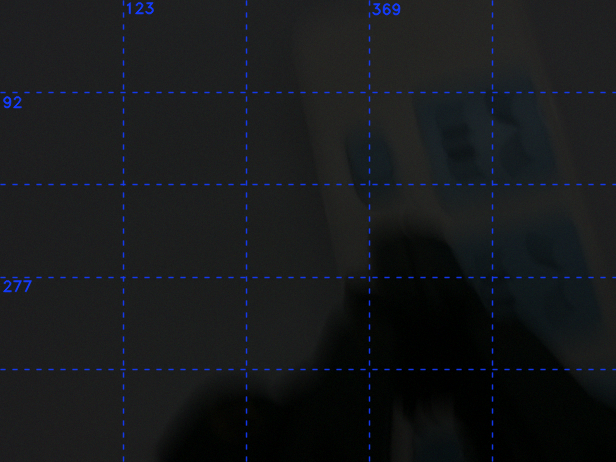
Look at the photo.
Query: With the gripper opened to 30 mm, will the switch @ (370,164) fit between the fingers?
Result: yes
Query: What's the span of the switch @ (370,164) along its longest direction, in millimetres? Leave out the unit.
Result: 19
